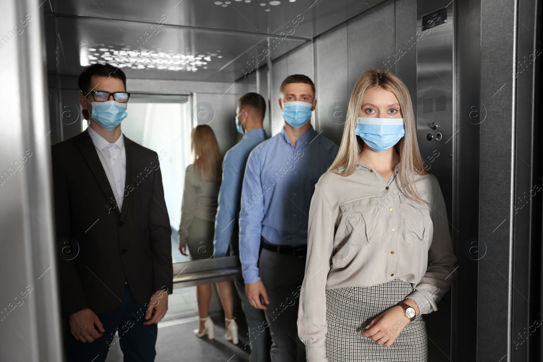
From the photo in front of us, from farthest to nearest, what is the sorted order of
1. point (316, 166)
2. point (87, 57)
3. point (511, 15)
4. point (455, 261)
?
point (316, 166), point (87, 57), point (455, 261), point (511, 15)

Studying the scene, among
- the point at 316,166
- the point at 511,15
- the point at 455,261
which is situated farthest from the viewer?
the point at 316,166

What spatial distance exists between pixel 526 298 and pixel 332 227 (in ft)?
2.21

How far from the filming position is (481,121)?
4.52 ft

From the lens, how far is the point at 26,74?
0.83m

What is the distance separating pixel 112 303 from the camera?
6.08ft

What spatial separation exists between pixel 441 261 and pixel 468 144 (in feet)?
1.87

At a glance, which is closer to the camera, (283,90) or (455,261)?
(455,261)

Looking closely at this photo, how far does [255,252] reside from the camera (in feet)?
6.85

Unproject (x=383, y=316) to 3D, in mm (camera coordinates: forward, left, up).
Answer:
(1370, -394, -478)

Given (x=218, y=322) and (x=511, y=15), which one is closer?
(x=511, y=15)

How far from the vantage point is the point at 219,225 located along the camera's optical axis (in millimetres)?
2150

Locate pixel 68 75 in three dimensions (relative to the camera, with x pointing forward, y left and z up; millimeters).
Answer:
(1771, 926, 480)

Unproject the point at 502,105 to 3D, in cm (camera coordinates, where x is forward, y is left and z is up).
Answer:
(129, -77, 25)

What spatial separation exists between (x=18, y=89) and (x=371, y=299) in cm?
123

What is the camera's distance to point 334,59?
2287 mm

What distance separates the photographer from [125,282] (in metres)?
1.88

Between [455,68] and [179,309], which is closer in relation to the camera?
[455,68]

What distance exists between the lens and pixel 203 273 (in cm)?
214

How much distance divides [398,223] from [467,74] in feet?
2.58

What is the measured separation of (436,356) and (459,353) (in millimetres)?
127

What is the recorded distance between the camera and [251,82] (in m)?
2.17

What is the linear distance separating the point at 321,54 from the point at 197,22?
2.50 feet
